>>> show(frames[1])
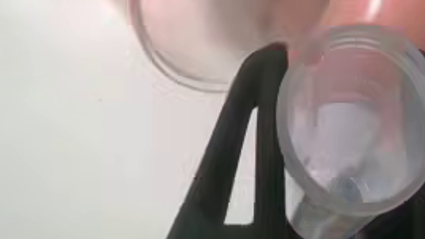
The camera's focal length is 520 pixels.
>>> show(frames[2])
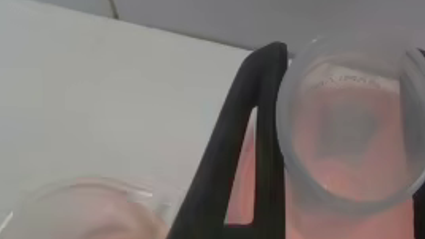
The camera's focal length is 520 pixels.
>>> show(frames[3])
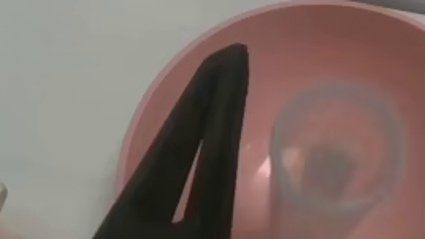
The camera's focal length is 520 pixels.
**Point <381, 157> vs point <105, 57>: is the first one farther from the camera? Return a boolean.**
False

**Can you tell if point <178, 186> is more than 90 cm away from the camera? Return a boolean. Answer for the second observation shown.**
False

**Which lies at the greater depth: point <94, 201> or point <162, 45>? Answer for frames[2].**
Point <162, 45>

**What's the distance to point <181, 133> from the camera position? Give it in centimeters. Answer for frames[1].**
33.1 cm

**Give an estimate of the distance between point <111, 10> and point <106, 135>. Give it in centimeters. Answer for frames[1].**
7.5 cm

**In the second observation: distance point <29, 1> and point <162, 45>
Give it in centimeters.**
12.7 cm

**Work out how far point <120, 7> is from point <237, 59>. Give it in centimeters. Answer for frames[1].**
8.2 cm

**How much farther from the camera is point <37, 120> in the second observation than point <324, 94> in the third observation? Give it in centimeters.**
16.9 cm

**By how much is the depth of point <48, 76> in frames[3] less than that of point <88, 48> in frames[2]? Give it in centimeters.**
14.1 cm

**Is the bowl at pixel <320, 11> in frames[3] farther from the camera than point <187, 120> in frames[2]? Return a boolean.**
False

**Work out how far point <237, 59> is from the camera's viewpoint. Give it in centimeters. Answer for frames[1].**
31.9 cm

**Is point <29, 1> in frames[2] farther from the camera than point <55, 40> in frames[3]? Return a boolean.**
True

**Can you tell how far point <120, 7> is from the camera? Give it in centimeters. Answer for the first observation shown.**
26.7 cm

